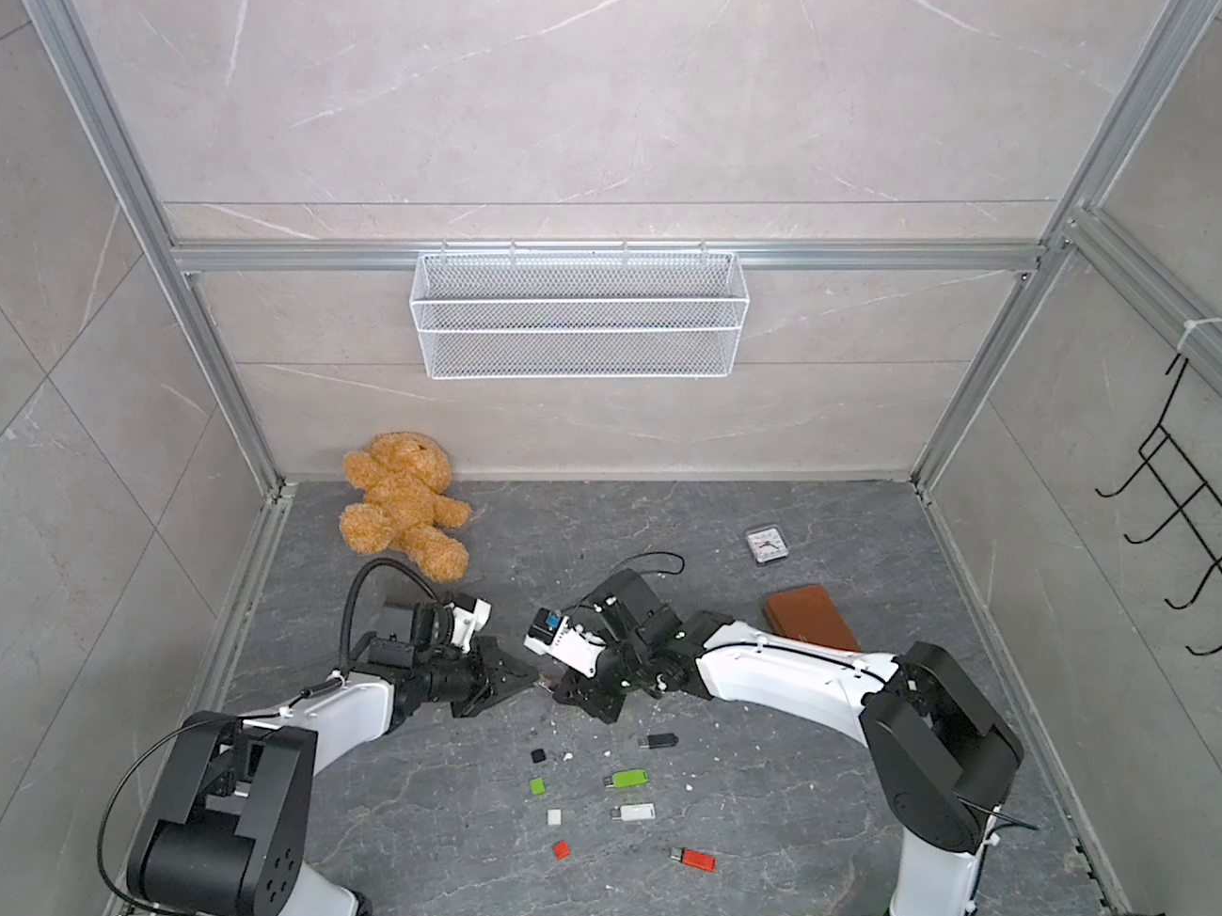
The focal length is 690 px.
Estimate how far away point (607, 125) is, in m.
0.817
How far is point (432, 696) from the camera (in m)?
0.801
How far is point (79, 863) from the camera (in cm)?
77.6
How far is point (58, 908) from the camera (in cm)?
75.7
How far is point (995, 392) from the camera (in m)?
1.087
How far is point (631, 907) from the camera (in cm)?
79.4
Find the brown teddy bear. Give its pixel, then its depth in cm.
(403, 478), 111.3 cm
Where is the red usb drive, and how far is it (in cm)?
(688, 857), 82.6 cm
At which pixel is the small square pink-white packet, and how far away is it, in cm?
(769, 544), 111.2 cm
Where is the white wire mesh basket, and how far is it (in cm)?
(467, 326), 95.3 cm
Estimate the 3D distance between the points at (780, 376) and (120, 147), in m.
0.937
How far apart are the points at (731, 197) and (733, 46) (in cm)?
16.8
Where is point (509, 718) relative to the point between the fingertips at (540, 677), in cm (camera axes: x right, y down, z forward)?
-4.5, 6.9, 5.9
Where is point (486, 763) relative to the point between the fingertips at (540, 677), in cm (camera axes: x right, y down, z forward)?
-7.2, 11.8, 2.6
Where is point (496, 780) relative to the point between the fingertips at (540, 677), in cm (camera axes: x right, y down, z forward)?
-5.8, 13.5, 1.0
